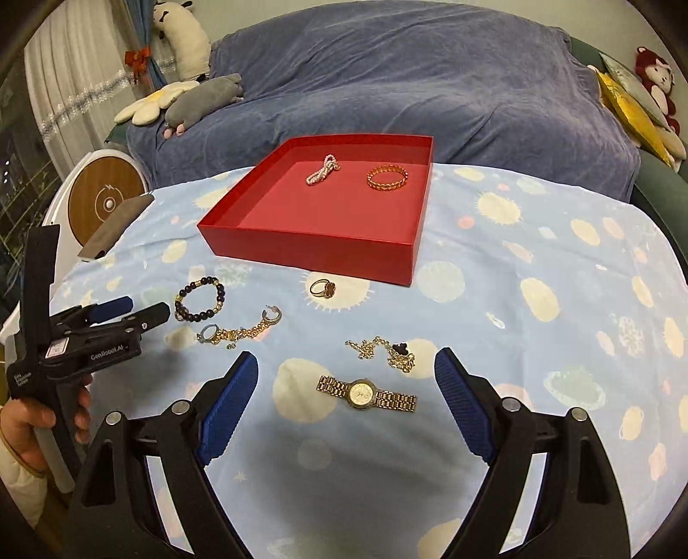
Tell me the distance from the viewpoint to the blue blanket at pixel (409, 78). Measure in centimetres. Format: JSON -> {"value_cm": 81.1}
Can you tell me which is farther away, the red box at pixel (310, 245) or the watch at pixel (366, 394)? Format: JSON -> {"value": "red box"}
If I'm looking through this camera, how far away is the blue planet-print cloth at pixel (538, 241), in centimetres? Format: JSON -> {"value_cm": 24.3}
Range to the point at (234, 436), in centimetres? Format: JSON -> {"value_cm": 16.2}
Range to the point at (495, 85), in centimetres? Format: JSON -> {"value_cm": 70.1}
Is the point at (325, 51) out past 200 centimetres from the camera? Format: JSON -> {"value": false}
